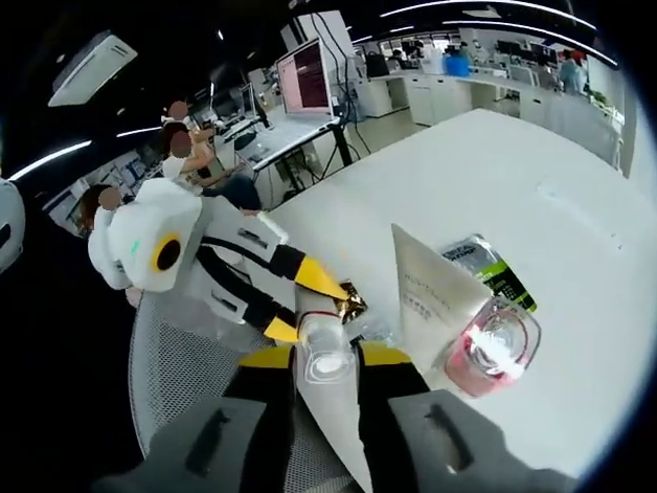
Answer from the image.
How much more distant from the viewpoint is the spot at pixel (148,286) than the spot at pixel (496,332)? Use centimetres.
Roughly 3.5 cm.
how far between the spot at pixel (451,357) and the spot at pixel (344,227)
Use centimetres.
Roughly 32.6 cm.
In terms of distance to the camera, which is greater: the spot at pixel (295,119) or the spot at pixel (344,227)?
The spot at pixel (295,119).
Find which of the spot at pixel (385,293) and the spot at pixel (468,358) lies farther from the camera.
The spot at pixel (385,293).
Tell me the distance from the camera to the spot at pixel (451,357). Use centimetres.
Roughly 10.3 cm.
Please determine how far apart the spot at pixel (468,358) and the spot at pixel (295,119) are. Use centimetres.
Roughly 75.8 cm.
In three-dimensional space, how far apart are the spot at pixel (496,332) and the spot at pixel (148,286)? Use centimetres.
Roughly 20.0 cm.
